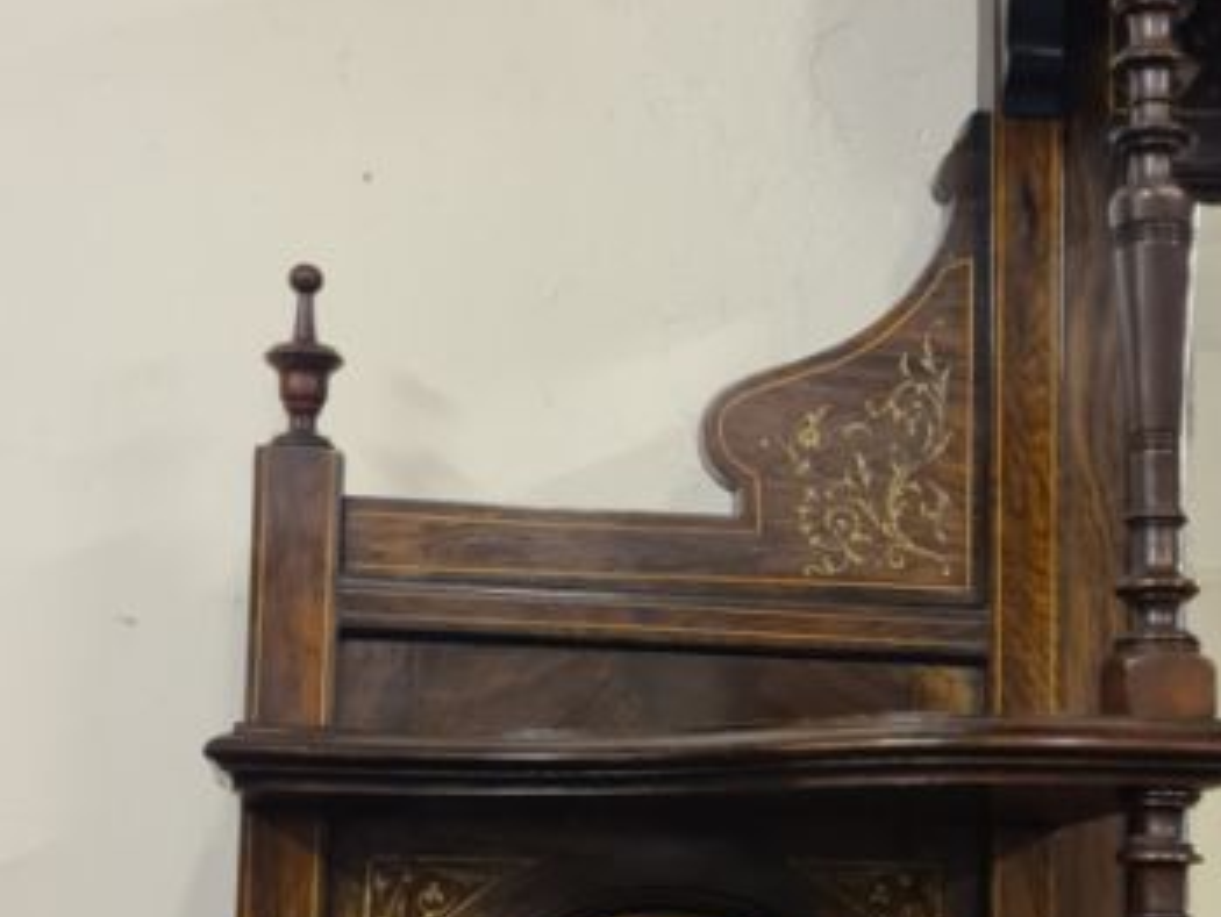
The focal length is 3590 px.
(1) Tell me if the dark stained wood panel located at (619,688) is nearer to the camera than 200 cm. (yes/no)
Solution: Yes.
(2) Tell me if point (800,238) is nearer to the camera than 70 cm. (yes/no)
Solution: No.
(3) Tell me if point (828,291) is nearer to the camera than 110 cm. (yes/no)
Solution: No.
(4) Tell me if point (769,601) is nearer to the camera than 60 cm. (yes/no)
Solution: No.
